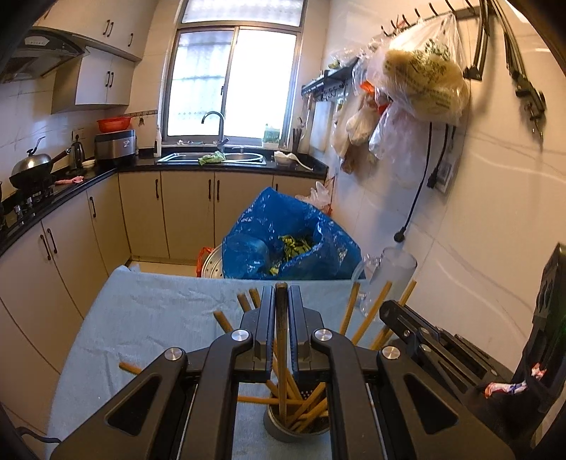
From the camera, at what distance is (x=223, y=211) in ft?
4.54

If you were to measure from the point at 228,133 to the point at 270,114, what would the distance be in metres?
0.41

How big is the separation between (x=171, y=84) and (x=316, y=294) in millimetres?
2071

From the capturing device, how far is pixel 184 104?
155.8 cm

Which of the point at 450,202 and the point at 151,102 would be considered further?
the point at 151,102

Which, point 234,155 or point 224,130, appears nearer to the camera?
point 234,155

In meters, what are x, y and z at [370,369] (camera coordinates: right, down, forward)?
(0.033, 0.049, 0.064)

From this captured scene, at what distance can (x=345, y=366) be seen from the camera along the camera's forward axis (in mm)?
62

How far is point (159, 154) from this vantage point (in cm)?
138.7

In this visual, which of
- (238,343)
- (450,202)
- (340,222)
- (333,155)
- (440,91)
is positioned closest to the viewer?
(238,343)

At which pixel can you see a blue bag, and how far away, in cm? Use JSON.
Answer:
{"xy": [287, 241], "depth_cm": 80.7}

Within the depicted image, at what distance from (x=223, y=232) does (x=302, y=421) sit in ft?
4.47

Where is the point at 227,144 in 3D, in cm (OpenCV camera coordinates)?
(-46.9, -79.2, 172.5)

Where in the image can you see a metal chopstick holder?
(274,423)

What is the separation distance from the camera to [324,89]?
3.980 feet

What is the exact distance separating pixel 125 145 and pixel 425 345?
1.64 meters

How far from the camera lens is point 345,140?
862 millimetres

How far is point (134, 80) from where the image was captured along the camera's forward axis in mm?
1212

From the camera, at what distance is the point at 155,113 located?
1.42 meters

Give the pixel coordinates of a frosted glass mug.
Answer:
(389, 276)
